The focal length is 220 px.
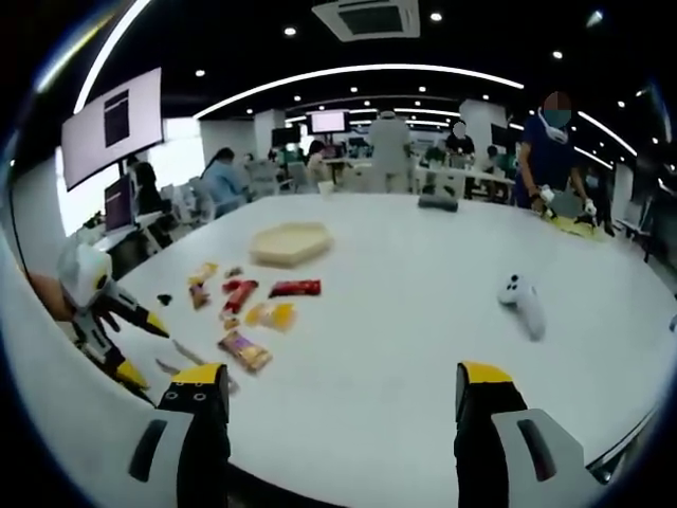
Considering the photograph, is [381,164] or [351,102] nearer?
[381,164]

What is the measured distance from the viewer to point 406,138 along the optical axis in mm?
2025

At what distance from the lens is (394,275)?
42.3 centimetres

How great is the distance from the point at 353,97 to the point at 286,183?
413.7 centimetres

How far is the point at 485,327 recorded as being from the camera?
0.276 m

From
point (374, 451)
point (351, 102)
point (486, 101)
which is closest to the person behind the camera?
point (374, 451)

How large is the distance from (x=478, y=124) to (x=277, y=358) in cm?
606.7

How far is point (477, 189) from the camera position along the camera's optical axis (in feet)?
10.483

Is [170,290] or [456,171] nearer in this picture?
[170,290]

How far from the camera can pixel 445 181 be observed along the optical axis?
2473 millimetres

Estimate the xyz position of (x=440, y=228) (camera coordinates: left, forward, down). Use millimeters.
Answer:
(-303, 644, -106)

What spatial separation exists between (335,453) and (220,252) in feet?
1.923

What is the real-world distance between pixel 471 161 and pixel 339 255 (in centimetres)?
383.3

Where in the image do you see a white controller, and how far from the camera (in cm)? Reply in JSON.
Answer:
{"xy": [522, 303], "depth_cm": 27.2}

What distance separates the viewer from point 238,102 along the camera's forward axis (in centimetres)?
411.9

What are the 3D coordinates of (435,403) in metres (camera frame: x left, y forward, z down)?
(-0.099, 0.190, 0.151)

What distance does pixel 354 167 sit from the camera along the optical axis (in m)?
2.667

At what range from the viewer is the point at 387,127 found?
1.980 meters
